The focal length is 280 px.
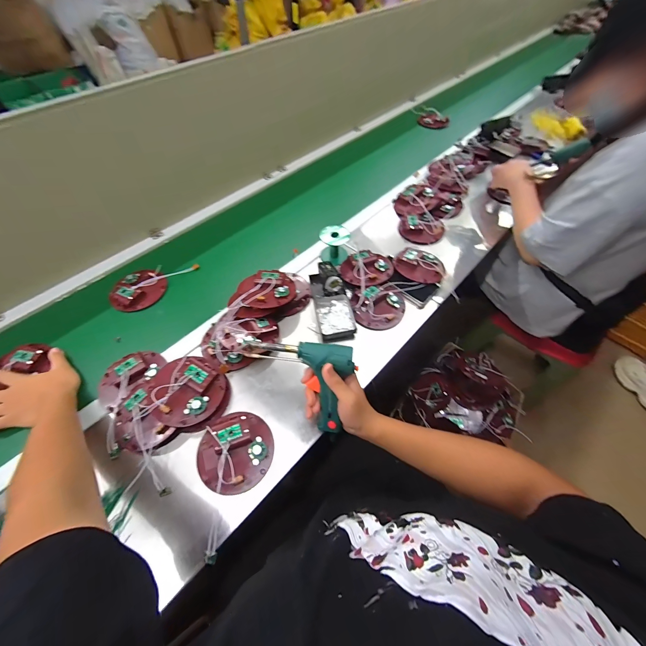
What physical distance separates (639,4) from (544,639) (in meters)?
1.192

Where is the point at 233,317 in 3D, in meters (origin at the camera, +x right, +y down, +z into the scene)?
(-0.183, -0.011, 0.566)

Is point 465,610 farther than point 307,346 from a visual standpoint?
No

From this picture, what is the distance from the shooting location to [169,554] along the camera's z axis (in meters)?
0.491

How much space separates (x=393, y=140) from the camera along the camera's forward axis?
1134mm

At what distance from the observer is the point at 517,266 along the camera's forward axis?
0.814m

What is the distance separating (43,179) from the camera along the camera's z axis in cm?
75.7

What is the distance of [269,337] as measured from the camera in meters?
0.548

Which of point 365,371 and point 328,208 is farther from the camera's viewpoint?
point 328,208

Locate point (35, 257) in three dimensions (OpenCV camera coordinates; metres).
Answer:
(-0.768, -0.176, 0.744)

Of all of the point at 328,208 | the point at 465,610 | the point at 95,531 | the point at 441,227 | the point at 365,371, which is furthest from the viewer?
the point at 328,208

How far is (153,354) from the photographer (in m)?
0.555

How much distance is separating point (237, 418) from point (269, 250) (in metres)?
0.770

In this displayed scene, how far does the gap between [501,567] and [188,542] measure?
1.778ft

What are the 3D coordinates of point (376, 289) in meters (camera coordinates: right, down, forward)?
(0.116, -0.073, 0.607)

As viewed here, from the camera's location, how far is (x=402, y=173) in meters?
1.208

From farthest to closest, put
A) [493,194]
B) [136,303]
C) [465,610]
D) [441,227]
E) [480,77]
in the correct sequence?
[480,77], [493,194], [441,227], [136,303], [465,610]

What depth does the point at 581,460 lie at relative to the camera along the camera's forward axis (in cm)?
143.2

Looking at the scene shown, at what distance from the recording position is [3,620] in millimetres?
185

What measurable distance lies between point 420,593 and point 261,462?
30.4 centimetres

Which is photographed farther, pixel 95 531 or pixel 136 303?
pixel 136 303

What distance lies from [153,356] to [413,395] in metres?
0.725

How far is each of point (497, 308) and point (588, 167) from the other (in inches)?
17.38
